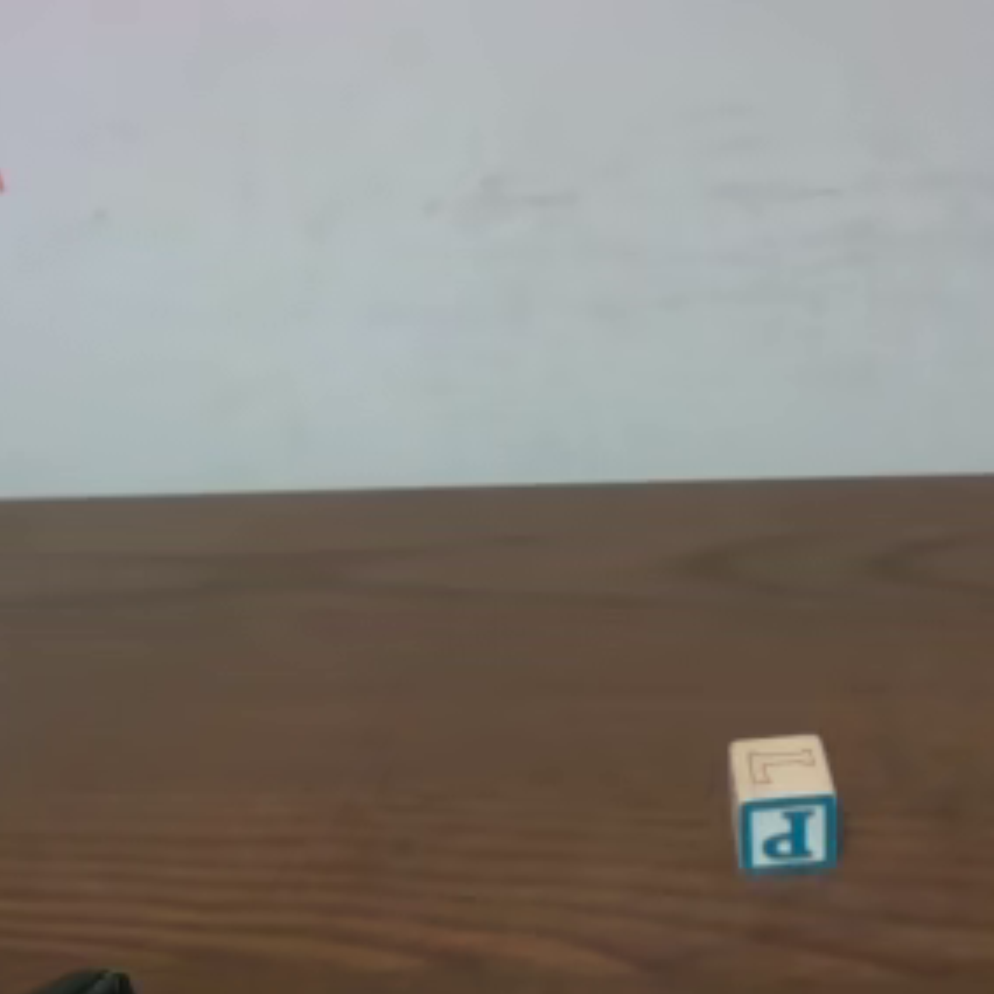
The image puts the blue-lettered block at a depth of 348 mm.
To grasp the blue-lettered block, the gripper must open about 30 mm.
